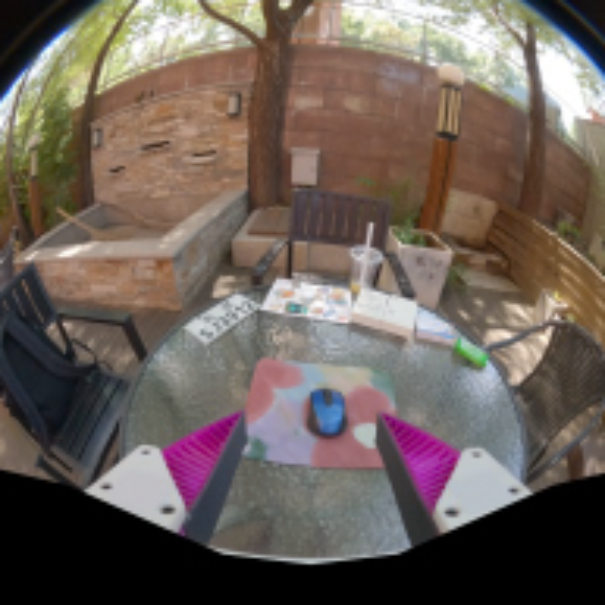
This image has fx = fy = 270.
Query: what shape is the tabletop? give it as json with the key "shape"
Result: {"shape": "round"}
Query: If I drew a straight line from the black chair at (92, 418) to point (105, 199), how long would it be?
Result: 3.9 m
Query: What distance separates the brick wall at (180, 139) from the camera?
Result: 2.7 m
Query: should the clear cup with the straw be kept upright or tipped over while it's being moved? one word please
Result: upright
Query: Say the depth of the tree trunk at (274, 92).
Result: 2.3 m
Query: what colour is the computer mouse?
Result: blue and black
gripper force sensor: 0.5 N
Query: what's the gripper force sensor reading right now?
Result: the gripper force sensor reads 0.5 N.
